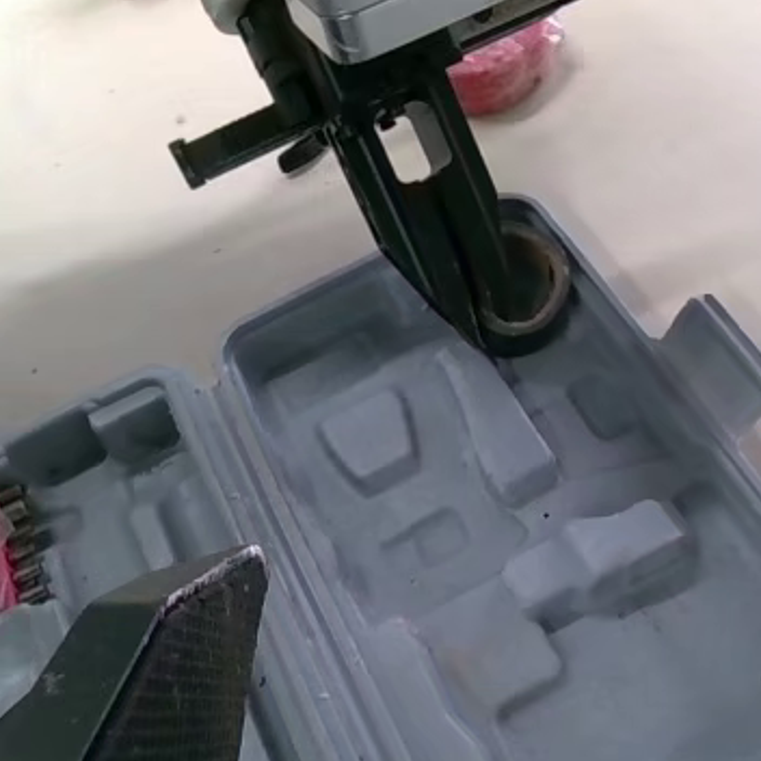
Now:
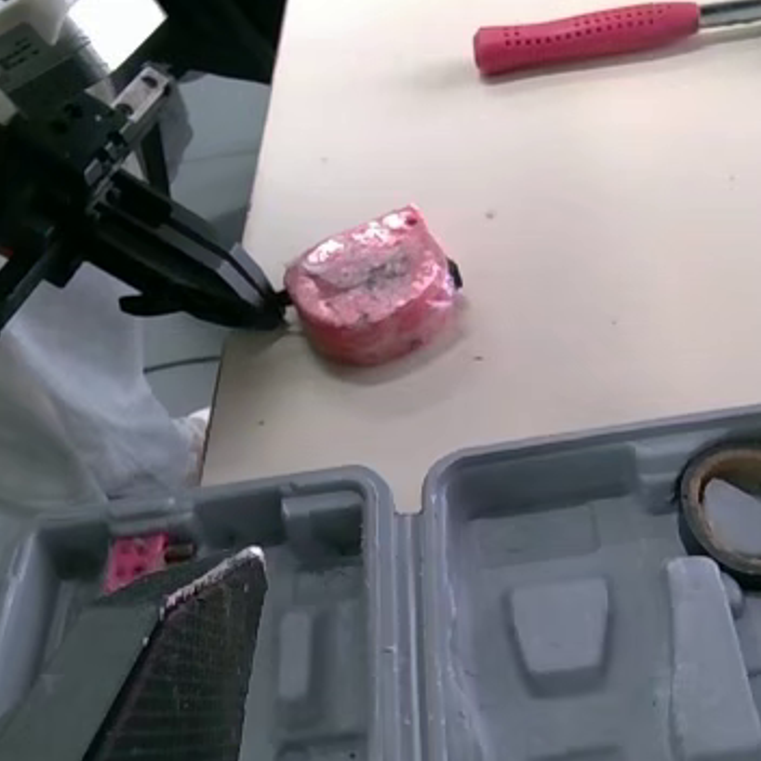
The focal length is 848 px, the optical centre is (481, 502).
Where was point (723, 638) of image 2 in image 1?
[501, 396]
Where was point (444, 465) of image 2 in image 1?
[225, 339]
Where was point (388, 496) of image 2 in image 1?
[183, 378]
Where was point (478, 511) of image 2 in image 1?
[269, 372]
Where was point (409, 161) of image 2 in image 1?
[87, 89]
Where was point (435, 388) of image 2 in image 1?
[192, 285]
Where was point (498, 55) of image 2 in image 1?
out of view
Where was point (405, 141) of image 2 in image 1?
[75, 71]
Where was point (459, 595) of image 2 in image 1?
[277, 442]
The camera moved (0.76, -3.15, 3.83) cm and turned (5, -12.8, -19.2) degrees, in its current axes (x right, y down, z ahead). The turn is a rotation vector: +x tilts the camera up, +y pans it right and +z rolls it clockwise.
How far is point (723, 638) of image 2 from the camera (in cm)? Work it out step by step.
In image 1: (501, 396)
Lens distortion: small
With the camera's turn undone = (501, 396) rotated by (-5, 12.8, 19.2) degrees = (713, 512)
Disparity in y = 512 − 638 = -126 px
Pixels from centre = 512 − 502 = 10 px
Depth = (focal length × move down − pixels from centre × move ahead) ÷ disparity = (848 × (-3.15) − 10 × 3.83) ÷ (-126) = (-2671.2 − 38.3) ÷ (-126) = -2709.5 ÷ (-126) = 21.5 cm
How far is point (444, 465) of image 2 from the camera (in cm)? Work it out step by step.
In image 1: (225, 339)
Lens distortion: small
With the camera's turn undone = (225, 339) rotated by (-5, 12.8, 19.2) degrees = (472, 377)
Disparity in y = 377 − 465 = -88 px
Pixels from centre = 377 − 502 = -125 px
Depth = (focal length × move down − pixels from centre × move ahead) ÷ disparity = (848 × (-3.15) − (-125) × 3.83) ÷ (-88) = (-2671.2 − (-478.75)) ÷ (-88) = -2192.45 ÷ (-88) = 24.9 cm
